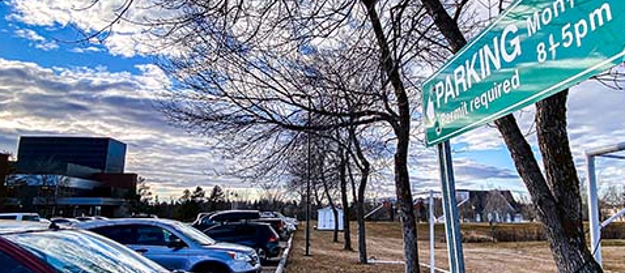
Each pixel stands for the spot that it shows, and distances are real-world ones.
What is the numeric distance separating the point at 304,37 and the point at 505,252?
25073 millimetres

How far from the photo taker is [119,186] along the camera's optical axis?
78.0m

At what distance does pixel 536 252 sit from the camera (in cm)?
2780

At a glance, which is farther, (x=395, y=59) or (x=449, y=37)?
(x=395, y=59)

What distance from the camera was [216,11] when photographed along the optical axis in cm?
560

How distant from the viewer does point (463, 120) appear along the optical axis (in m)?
2.60

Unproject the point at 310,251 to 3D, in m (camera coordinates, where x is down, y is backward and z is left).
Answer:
(5.32, -21.04, 0.07)

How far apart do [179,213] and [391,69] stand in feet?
165

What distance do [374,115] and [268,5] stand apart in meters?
3.77

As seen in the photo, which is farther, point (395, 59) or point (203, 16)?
point (395, 59)

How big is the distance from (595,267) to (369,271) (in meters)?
10.2

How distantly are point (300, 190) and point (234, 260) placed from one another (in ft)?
63.2

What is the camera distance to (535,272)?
15.6 metres

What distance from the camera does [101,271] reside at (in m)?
3.56

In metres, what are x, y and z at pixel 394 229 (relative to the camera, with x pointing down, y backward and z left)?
(10.89, -53.10, -9.62)

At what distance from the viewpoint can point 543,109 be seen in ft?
14.7

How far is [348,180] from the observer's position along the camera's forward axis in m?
23.0

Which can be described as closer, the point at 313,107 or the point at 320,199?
the point at 313,107

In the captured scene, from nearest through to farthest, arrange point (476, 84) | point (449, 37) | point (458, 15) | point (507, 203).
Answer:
point (476, 84), point (449, 37), point (458, 15), point (507, 203)

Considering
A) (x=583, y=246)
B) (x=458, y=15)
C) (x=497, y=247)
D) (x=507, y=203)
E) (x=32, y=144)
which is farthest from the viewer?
(x=32, y=144)

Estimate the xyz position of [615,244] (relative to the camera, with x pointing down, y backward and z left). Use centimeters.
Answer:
(828, -3397, -2312)

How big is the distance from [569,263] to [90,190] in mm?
79066

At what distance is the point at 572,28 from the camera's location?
1.59 meters
